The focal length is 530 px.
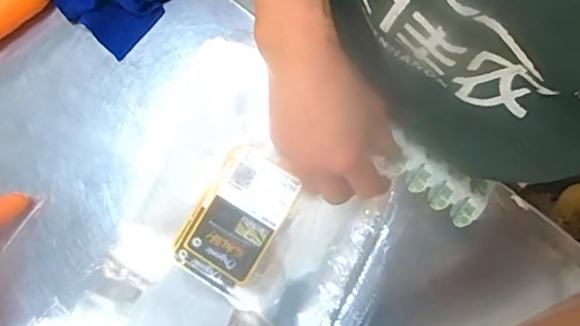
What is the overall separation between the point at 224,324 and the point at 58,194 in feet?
0.640

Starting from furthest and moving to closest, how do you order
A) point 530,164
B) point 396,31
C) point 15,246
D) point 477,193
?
1. point 15,246
2. point 477,193
3. point 530,164
4. point 396,31

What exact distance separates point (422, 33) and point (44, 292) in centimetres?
37.2

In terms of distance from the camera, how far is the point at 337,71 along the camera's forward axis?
336 mm

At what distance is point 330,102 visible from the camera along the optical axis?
0.338m

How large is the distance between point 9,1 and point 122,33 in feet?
0.343

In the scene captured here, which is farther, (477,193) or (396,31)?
(477,193)

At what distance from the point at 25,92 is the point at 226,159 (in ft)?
0.716

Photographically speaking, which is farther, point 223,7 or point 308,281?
point 223,7

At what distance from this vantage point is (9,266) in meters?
0.464

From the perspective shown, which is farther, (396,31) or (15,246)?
(15,246)

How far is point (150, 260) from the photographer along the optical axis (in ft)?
1.487

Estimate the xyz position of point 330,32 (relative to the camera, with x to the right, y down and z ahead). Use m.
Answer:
(0.026, -0.083, 0.331)

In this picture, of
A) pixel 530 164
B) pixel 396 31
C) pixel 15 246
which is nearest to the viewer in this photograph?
pixel 396 31

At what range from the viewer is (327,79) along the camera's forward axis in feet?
1.101

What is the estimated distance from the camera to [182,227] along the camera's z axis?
0.446 meters

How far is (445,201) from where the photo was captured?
0.421 m

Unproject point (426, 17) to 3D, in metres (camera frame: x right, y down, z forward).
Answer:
(0.073, -0.079, 0.282)

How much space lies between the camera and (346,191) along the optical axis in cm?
39.8

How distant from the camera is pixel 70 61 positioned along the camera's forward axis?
495 millimetres

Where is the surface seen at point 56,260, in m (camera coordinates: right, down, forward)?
(-0.202, 0.082, 0.461)

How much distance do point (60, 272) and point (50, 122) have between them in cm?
13.7

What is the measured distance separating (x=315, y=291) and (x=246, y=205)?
8.9 centimetres
